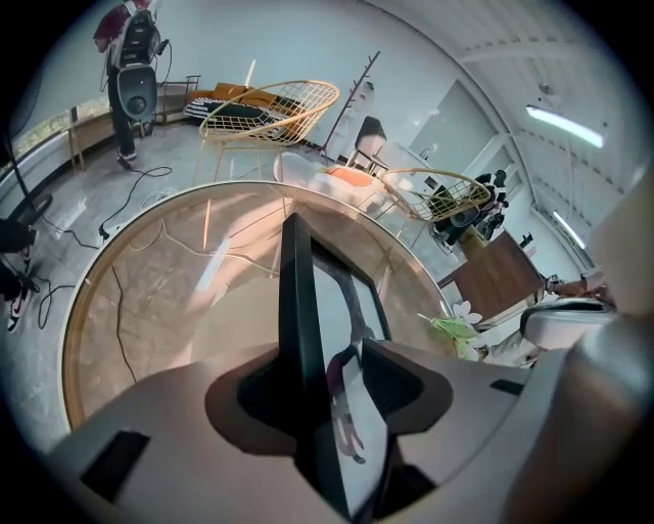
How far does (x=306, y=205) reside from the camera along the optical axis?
0.323 meters

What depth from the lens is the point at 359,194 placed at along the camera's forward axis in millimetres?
862

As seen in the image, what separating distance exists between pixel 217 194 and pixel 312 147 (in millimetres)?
2795

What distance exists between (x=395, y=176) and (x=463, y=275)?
6.473 ft

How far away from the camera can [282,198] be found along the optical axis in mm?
302

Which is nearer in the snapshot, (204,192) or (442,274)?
(204,192)

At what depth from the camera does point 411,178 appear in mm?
2250

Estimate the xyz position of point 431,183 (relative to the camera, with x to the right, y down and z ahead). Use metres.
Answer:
(1.843, -1.386, 2.269)

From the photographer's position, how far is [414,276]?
0.352 meters

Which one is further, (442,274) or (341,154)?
(341,154)

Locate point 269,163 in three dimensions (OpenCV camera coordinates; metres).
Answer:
(-0.586, -0.989, 1.343)

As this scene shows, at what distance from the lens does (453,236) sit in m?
2.206

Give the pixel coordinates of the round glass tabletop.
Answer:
[175, 307]

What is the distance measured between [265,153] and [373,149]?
1.216 metres

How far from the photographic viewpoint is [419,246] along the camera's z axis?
5.657ft

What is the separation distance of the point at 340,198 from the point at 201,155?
1413mm

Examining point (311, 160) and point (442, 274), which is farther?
point (311, 160)

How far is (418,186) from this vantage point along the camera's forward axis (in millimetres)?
2350
